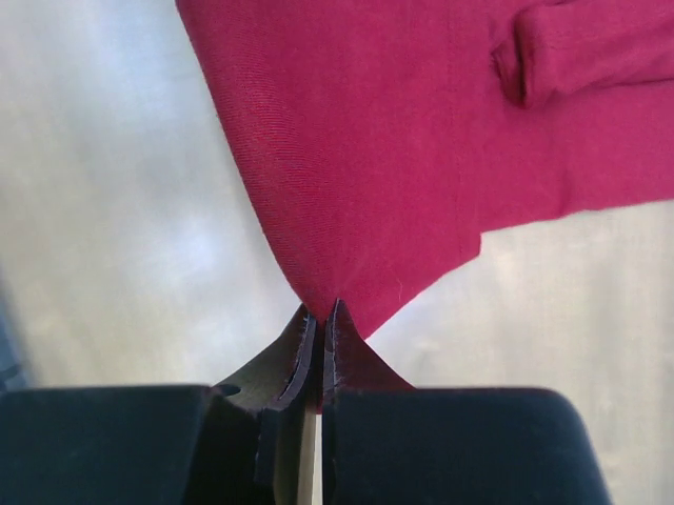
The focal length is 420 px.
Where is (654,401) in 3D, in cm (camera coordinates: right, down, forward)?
(25.2, 11.7, 32.9)

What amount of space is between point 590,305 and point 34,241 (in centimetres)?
37.3

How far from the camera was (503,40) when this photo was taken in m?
0.240

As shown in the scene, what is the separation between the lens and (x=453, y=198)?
0.262 metres

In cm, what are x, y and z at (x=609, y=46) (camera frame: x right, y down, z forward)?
(15.4, -11.9, 23.5)

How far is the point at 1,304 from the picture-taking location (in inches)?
9.97

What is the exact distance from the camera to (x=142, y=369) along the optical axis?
0.273m

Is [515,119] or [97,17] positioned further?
[515,119]

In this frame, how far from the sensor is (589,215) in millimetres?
284

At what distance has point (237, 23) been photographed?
0.153 metres

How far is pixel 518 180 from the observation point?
0.265 m

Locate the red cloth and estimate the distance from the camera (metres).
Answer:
(400, 147), 0.239 metres

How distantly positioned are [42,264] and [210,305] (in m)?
0.102

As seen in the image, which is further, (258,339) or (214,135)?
(258,339)

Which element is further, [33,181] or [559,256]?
[559,256]

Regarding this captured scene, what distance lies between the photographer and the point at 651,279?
0.302 metres

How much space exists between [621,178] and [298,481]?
0.295 m

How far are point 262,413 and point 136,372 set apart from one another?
271 mm
